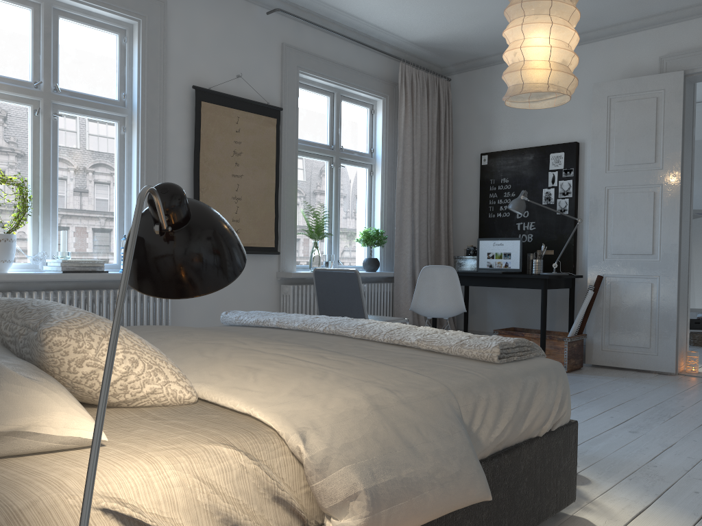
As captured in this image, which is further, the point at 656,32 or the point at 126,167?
the point at 656,32

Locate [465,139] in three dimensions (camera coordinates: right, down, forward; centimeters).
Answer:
(114, -135, 606)

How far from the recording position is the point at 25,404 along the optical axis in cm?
96

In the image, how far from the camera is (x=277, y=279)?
4.75 m

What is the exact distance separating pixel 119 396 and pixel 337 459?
469 millimetres

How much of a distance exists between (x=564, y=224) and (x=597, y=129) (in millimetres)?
830

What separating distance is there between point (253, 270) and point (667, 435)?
2911mm

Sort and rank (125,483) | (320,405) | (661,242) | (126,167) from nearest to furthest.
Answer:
1. (125,483)
2. (320,405)
3. (126,167)
4. (661,242)

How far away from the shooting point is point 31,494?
84 cm

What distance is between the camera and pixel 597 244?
500cm

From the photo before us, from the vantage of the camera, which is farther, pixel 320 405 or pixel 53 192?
pixel 53 192

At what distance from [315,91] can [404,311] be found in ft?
6.90

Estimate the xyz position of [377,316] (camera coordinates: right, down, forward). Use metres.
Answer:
(0.19, 0.30, 4.27)

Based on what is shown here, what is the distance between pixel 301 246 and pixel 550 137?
8.02 ft

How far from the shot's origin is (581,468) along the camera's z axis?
252 centimetres

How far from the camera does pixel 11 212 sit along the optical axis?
137 inches

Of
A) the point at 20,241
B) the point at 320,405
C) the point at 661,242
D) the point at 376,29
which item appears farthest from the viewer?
the point at 376,29

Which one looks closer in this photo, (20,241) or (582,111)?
(20,241)

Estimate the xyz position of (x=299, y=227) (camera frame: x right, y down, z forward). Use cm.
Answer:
(-43, -39, 508)

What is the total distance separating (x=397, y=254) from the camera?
5516mm

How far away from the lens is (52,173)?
11.8 ft

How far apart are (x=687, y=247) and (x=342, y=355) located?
4.20 metres

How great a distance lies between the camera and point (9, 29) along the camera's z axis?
11.3 ft
